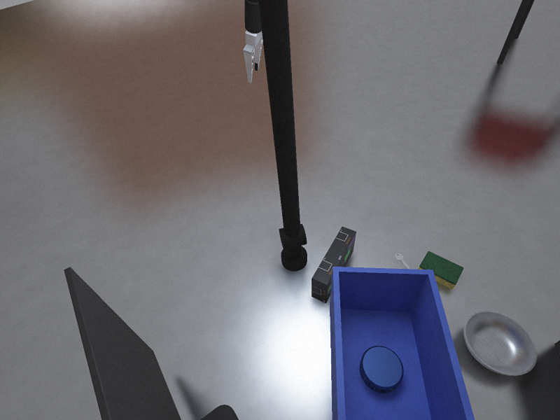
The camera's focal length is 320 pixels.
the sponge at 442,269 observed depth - 0.805 metres
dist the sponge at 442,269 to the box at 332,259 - 0.284 metres
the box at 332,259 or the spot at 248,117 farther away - The spot at 248,117
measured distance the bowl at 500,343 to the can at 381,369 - 0.282 metres
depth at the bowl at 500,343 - 0.699 metres
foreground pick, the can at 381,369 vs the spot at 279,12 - The spot at 279,12
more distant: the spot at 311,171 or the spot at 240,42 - The spot at 240,42
